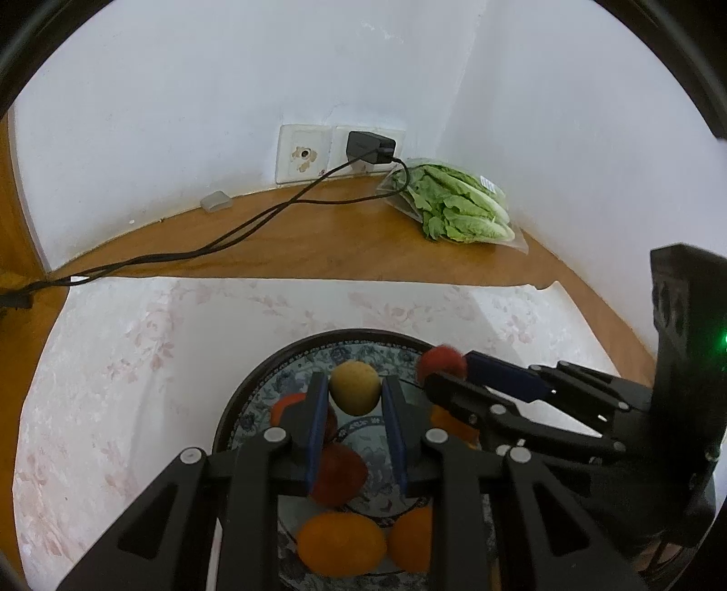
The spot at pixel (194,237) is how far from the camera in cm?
25.0 cm

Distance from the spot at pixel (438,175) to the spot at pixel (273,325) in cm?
30.8 cm

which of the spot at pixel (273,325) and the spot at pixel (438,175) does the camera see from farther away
the spot at pixel (438,175)

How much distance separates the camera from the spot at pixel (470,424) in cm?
11.1 cm

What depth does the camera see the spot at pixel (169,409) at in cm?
13.1 cm

